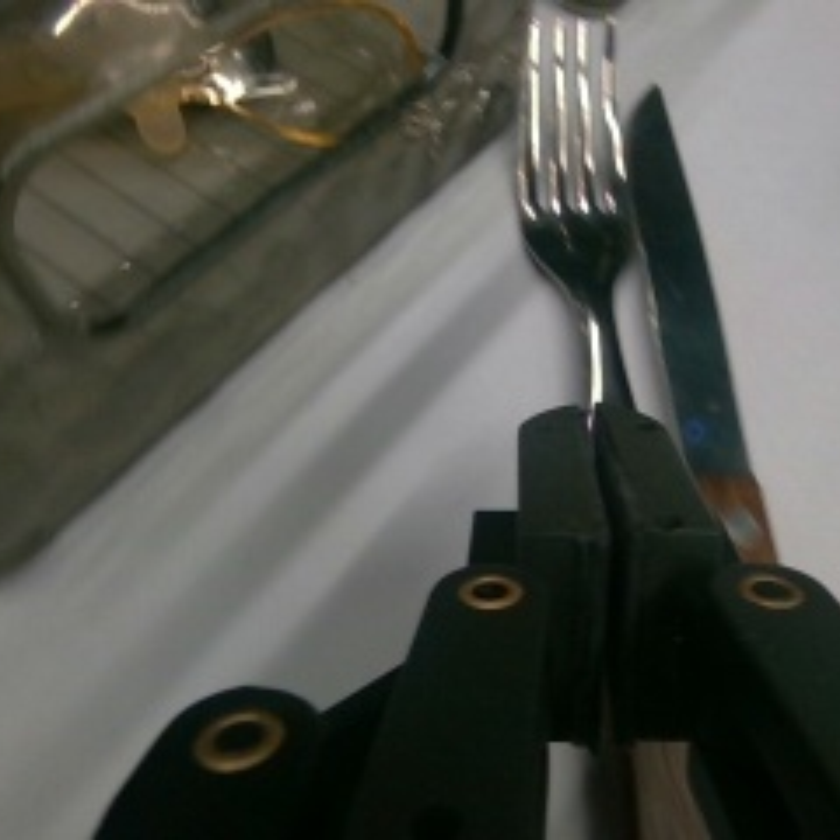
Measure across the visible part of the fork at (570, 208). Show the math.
True size: about 2.3 cm
Endpoints: (519, 209), (624, 207)
Size in pixels = sqrt((624 - 519)^2 + (209 - 207)^2) = 105 px
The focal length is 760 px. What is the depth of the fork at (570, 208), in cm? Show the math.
Distance = focal length * true size / size in pixels = 760 * 2.3 / 105 = 16.6 cm
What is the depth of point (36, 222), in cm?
15.0
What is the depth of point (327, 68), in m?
0.171
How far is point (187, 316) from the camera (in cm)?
11.6
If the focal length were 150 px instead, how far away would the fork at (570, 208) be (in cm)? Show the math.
Distance = focal length * true size / size in pixels = 150 * 2.3 / 105 = 3.3 cm
